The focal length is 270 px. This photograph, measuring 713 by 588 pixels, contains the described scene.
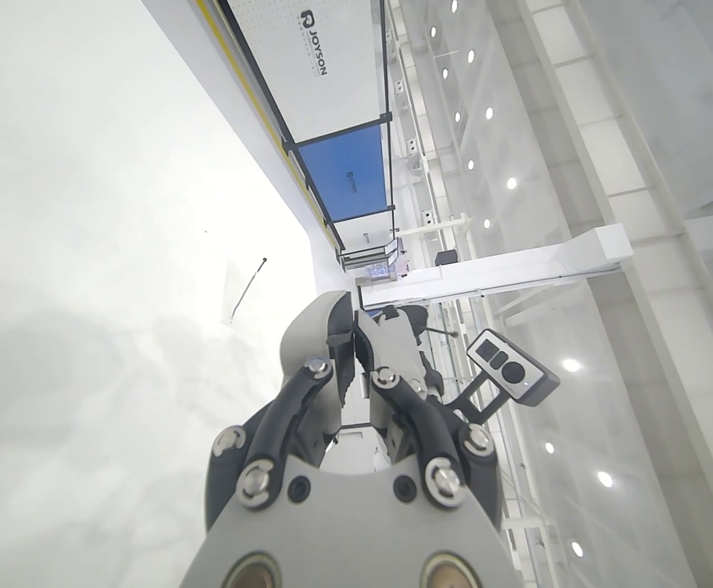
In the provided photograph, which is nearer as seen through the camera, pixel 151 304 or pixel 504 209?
pixel 151 304

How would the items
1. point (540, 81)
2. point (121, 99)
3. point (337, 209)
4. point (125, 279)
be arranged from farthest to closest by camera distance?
point (540, 81), point (337, 209), point (121, 99), point (125, 279)

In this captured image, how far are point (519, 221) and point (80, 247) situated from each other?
16.458ft

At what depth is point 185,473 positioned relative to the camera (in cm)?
22.0

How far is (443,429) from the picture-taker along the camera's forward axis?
0.07 metres

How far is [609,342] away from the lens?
3.18 meters

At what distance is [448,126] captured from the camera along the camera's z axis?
505.6cm

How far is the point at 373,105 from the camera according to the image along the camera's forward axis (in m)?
1.96

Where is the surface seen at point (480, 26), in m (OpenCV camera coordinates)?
(2.160, -4.835, 4.123)

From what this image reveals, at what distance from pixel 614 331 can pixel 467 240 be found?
2.69 meters

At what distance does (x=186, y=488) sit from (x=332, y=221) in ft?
10.98

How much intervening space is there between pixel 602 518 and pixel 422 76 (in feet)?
26.20

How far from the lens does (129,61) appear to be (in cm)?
23.4

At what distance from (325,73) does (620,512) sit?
570.3 cm

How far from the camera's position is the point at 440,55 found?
185.40 inches

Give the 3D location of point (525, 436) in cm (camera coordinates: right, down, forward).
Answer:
(312.6, 227.7, 453.0)

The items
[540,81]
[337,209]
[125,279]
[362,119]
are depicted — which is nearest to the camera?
[125,279]

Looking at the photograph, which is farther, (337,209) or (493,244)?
(493,244)

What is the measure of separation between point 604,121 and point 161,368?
192.62 inches

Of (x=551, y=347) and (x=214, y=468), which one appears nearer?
(x=214, y=468)

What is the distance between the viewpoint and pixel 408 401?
0.276 feet

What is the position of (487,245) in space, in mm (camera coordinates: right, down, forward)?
(2513, -1234, 4675)

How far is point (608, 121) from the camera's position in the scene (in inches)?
116.34
